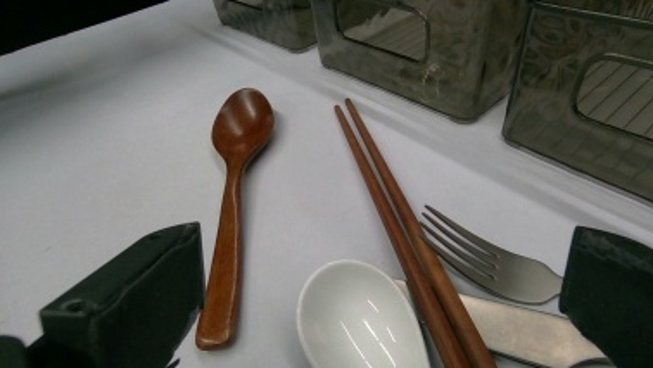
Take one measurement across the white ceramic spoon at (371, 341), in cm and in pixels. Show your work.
Actual span ~ 4.0 cm
Opposite edges: (308, 358), (419, 329)
Apparent span = sqrt((419 - 308)**2 + (358 - 329)**2) = 115 px
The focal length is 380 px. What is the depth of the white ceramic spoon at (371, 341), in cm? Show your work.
Depth = focal length * actual span / apparent span = 380 * 4.0 / 115 = 13.2 cm
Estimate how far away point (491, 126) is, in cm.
23.0
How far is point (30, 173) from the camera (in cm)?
26.3
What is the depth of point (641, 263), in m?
0.07
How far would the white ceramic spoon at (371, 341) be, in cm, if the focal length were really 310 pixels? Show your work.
Depth = focal length * actual span / apparent span = 310 * 4.0 / 115 = 10.8 cm
